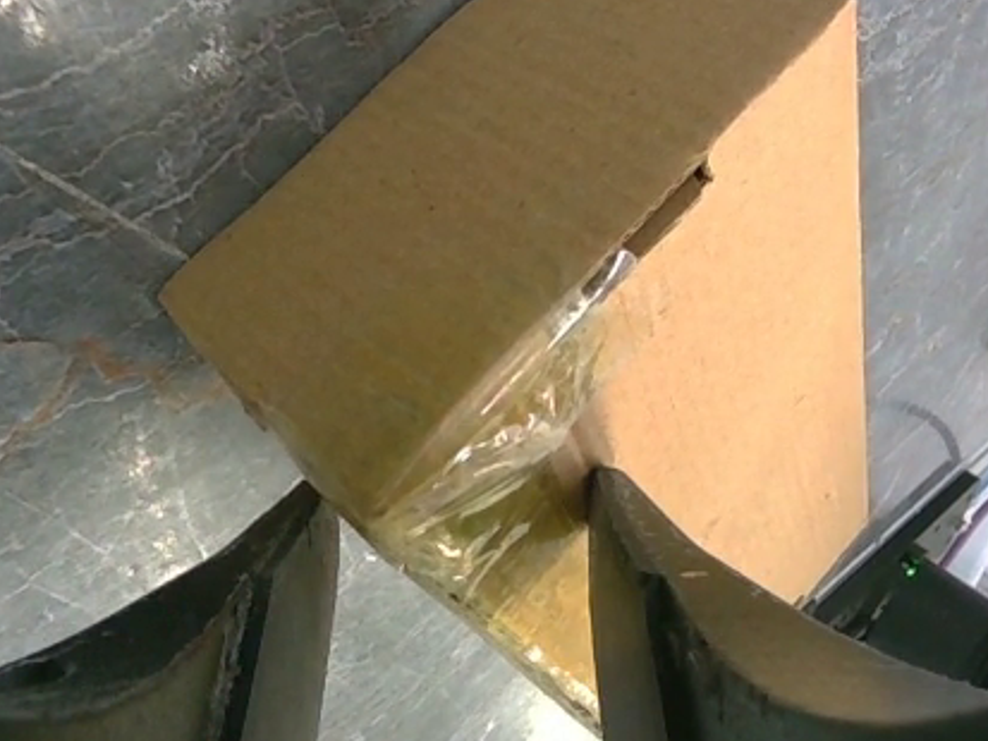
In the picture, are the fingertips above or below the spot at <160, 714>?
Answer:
Above
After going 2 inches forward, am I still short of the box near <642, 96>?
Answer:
No
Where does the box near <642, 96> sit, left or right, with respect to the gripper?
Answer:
Right
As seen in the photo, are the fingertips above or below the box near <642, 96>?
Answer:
Below
